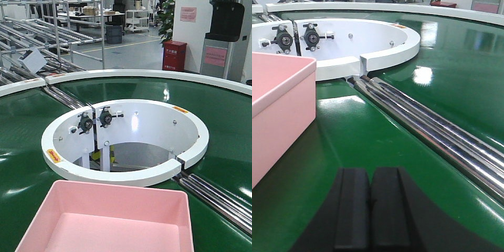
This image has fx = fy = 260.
**Find the real distance, not the image one, between the steel rollers located at <438, 132> and the surface at <290, 47>. Give it in inches. Answer in JSON.**
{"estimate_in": 30.4}

**Which sits further from the lens, the steel rollers located at <438, 132> or the surface at <368, 92>? Answer in JSON.**
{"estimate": "surface at <368, 92>"}

**Please report the distance between the lens and the surface at <399, 39>. Give it in inches. Answer in JSON.**
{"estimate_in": 34.4}

**Of the surface at <258, 206> and the surface at <464, 12>, which is a longer way from the camera? Answer in JSON.**
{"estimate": "surface at <464, 12>"}

**Which object, the surface at <487, 89> or the surface at <290, 47>, has more distance to the camera? Answer in JSON.**
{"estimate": "surface at <290, 47>"}

